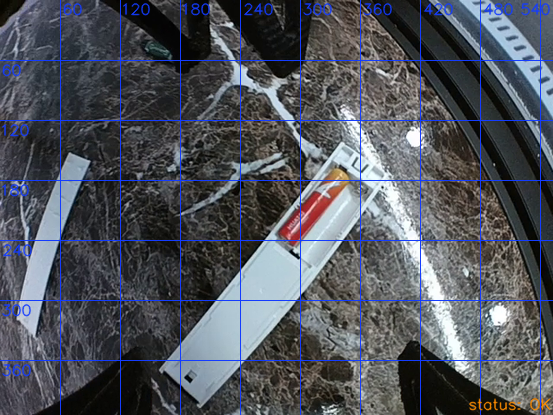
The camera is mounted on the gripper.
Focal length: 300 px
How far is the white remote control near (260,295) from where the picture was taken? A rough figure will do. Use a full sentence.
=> The range from the camera to the white remote control near (260,295) is 0.13m.
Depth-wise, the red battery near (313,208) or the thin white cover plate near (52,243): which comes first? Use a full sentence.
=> Comparing the red battery near (313,208) with the thin white cover plate near (52,243), the nearer to the camera is the red battery.
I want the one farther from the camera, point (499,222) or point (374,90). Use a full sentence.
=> Comparing point (499,222) with point (374,90), the object at greater depth is point (374,90).
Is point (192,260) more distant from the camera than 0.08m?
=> Yes.
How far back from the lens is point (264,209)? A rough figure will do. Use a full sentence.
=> Point (264,209) appears at a camera distance of 0.16m.
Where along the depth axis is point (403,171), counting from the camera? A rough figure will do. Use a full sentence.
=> From where the picture was taken, point (403,171) is about 0.15m away.
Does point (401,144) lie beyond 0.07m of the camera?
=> Yes.
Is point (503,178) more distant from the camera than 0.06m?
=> Yes.
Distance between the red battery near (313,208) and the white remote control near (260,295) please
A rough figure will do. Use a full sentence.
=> Measured point to point, the red battery near (313,208) and the white remote control near (260,295) are 0.05m apart.
